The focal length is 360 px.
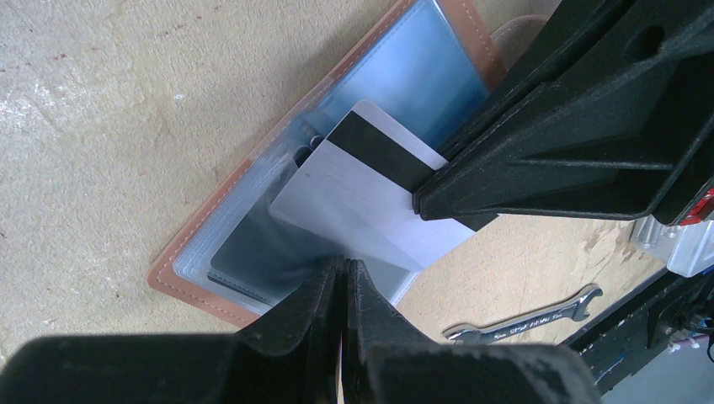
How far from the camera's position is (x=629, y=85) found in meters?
0.103

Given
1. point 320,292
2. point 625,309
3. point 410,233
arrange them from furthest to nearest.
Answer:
1. point 625,309
2. point 410,233
3. point 320,292

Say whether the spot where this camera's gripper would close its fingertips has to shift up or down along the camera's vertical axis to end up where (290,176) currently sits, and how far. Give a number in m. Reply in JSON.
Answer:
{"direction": "up", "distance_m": 0.034}

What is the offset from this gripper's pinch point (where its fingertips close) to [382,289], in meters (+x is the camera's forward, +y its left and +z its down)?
(0.013, -0.017, 0.014)

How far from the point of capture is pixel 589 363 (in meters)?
0.366

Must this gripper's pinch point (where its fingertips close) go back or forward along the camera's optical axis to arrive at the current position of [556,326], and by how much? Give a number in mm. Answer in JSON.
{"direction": "forward", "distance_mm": 158}

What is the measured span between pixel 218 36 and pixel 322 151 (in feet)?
0.160

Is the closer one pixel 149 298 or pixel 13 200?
pixel 13 200

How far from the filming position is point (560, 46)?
10.9 centimetres

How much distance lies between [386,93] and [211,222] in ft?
0.262

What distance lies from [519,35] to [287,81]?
109 mm

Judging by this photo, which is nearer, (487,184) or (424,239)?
(487,184)

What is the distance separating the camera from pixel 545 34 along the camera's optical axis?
0.115m

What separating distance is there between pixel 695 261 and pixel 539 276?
4.61 inches

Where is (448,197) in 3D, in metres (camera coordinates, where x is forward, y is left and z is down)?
(0.130, -0.031, -0.002)

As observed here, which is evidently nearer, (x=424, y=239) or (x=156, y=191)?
(x=156, y=191)

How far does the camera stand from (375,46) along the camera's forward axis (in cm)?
13.5

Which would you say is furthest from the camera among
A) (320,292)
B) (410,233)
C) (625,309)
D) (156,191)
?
(625,309)

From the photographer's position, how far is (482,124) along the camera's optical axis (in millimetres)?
124

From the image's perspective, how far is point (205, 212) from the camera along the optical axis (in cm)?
13.3

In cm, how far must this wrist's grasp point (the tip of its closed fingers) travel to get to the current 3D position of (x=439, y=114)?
7.3

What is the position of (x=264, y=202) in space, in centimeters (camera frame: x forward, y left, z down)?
(13.0, 3.5, 0.0)

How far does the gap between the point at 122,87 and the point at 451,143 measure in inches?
4.26

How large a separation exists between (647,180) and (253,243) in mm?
139

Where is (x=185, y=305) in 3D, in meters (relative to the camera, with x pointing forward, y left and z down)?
(0.148, 0.072, 0.042)

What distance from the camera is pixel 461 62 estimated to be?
0.485ft

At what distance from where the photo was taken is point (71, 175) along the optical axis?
0.370 ft
